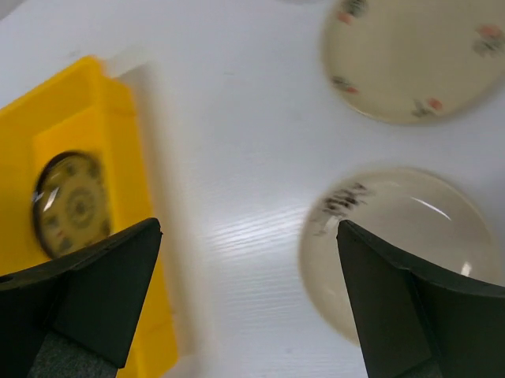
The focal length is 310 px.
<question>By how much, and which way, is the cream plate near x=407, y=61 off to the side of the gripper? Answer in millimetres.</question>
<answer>Relative to the jaws, the side-to-side position of the cream plate near x=407, y=61 is 133mm to the right.</answer>
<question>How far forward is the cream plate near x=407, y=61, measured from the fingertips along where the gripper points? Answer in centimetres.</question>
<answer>The along-axis distance from the fingertips to the cream plate near x=407, y=61 works out to 17.5cm.</answer>
